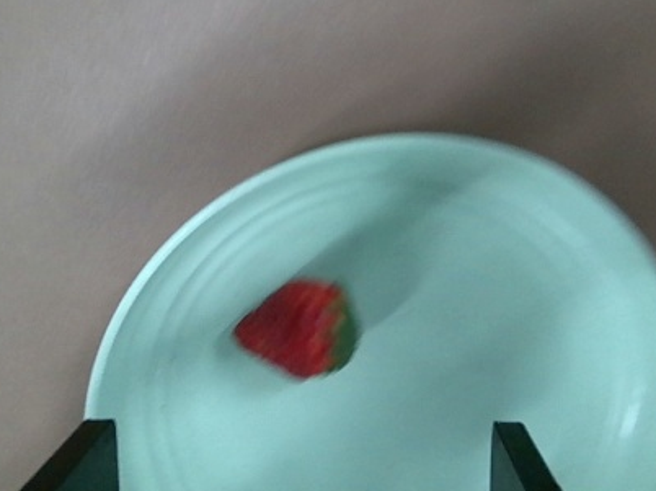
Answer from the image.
How wide do my fingers need to spread to hold the red strawberry at (302, 328)? Tell me briefly.
Something like 3.0 centimetres.

Camera distance of the mint-green plate? Tell me briefly.
21.8 centimetres or so.

Range to the red strawberry at (302, 328)? Tell me briefly.
Around 18.9 centimetres.

